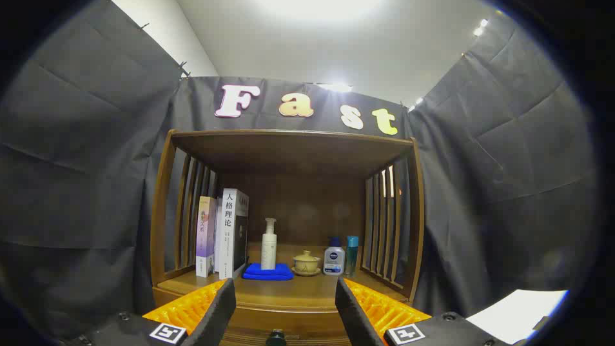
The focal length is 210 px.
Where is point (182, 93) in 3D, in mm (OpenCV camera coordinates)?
(-841, -665, 1184)

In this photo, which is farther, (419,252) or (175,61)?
(175,61)

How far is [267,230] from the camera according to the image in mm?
588

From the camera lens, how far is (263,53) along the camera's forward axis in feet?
6.593

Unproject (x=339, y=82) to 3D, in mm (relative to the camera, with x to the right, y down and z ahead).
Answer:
(399, -1264, 2322)

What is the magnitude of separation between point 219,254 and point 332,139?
1.393 ft

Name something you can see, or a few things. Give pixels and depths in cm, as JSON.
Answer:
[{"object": "round dark knob", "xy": [276, 339], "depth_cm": 24.6}, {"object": "small white bottle", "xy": [334, 260], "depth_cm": 56.3}, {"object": "white pump bottle", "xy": [269, 244], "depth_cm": 56.3}, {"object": "lidded tea bowl", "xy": [306, 262], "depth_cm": 53.6}, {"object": "blue cloth", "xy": [276, 274], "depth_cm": 48.5}]

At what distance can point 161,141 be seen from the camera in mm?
954

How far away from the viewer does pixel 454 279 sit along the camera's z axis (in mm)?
702

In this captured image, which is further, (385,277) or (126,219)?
(126,219)

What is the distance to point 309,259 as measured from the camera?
54.0 cm

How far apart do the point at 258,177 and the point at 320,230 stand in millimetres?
301

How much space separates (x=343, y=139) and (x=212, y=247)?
1.421 ft

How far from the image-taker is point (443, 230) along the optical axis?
0.906 meters

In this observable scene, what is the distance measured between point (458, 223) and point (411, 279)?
2.613ft

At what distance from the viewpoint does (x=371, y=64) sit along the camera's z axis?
2.053m

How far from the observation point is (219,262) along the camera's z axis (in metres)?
0.442

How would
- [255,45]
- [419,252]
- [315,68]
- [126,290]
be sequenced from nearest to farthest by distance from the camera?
[419,252] → [126,290] → [255,45] → [315,68]
